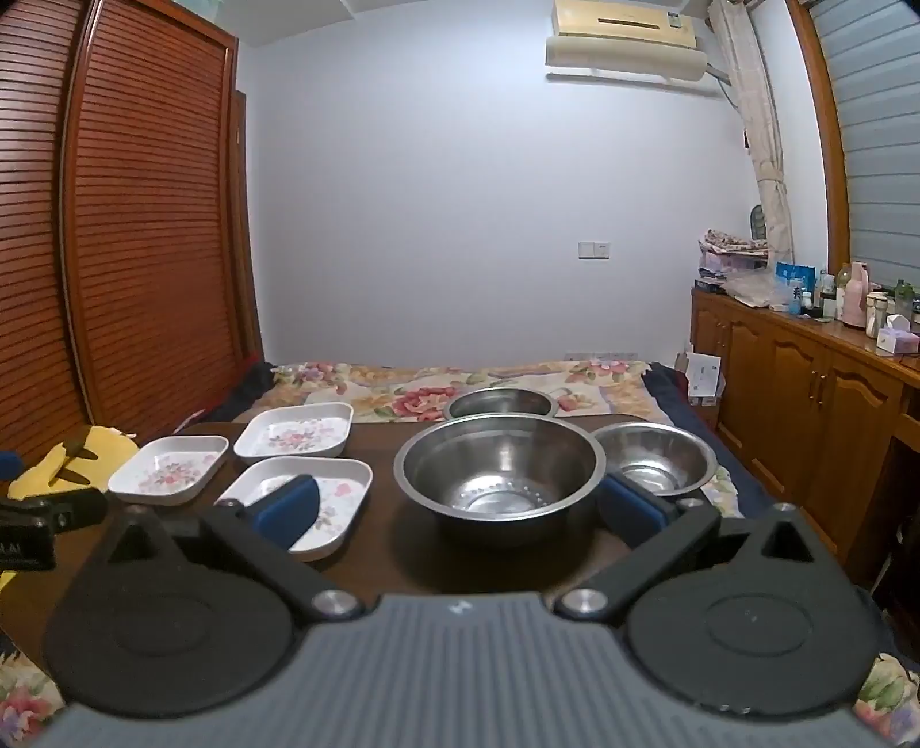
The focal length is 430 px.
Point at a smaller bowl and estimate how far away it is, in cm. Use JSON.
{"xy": [483, 401], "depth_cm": 53.2}
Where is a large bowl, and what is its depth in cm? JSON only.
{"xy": [499, 479], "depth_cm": 40.7}
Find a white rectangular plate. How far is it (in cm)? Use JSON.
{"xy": [171, 471], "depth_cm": 43.9}
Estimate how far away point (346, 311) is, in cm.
235.6
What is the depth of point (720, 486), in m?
0.788
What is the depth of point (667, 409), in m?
1.193
